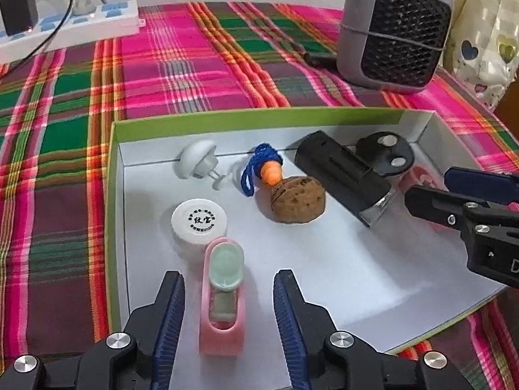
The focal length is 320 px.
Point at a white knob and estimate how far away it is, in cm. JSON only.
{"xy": [196, 158], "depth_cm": 17.1}
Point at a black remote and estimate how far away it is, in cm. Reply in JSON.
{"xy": [385, 153], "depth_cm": 19.5}
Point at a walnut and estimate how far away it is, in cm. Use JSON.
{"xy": [298, 199], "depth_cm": 15.8}
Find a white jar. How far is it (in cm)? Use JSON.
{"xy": [199, 225], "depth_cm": 14.7}
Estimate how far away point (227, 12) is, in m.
0.399
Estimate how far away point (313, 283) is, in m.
0.153
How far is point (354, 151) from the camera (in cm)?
21.6
